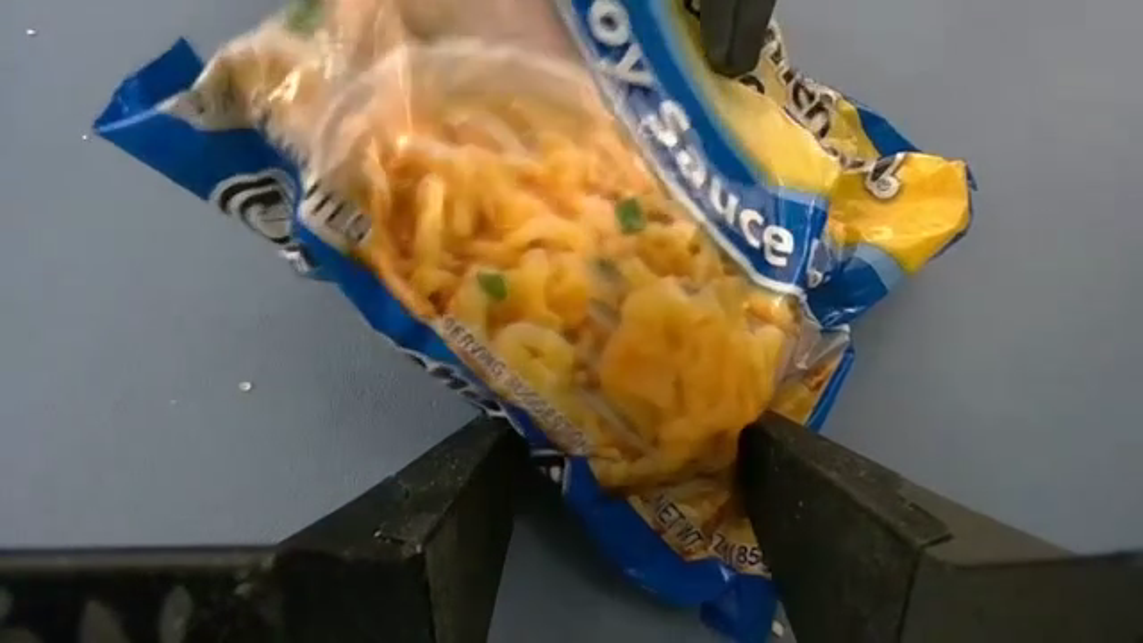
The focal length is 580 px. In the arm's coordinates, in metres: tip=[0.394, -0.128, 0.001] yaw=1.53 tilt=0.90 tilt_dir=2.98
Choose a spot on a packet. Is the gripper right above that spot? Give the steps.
Packet: at (572, 306)
Spot straight below the gripper: (630, 427)
Error right in the picture ≈ -0.016 m
Error up in the picture ≈ 0.005 m
Picture right, in the arm's axes = (cos(yaw), sin(yaw)) = (cos(1.53), sin(1.53)) = (0.041, 0.999)
Picture up, in the arm's axes = (-sin(yaw), cos(yaw)) = (-0.999, 0.041)
Move = error right * picture right + error up * picture up = -0.016 * (0.041, 0.999) + 0.005 * (-0.999, 0.041) = (-0.006, -0.016) m
New position = tip + move = (0.394, -0.128) + (-0.006, -0.016) = (0.388, -0.144) m
Length of the move = sqrt((-0.006)^2 + (-0.016)^2) = 0.017 m
Lined up (within 0.02 m)? 0.017 < 0.02, so yes
